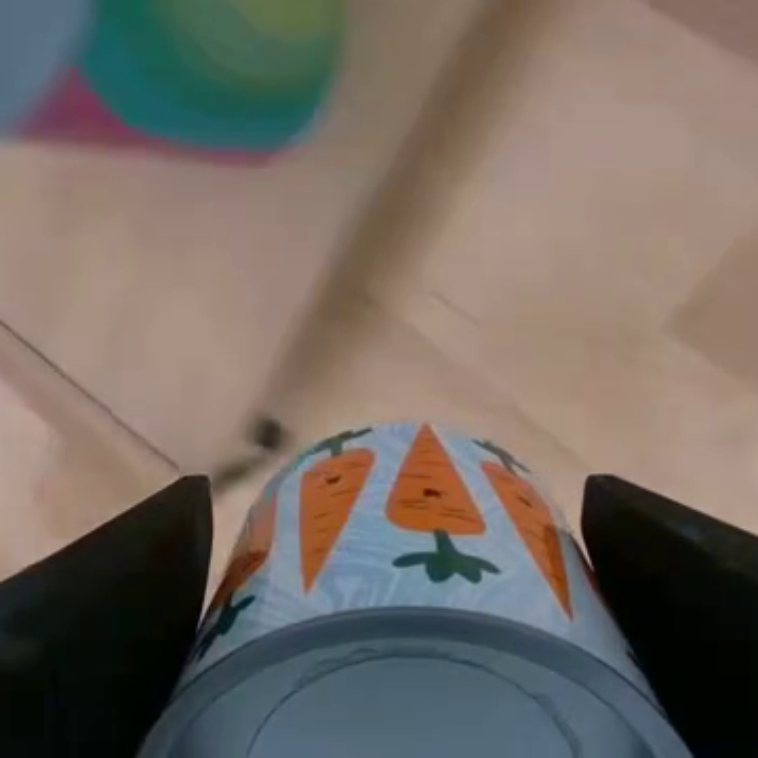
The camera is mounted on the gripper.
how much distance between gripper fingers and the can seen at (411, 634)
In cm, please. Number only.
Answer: 4.3
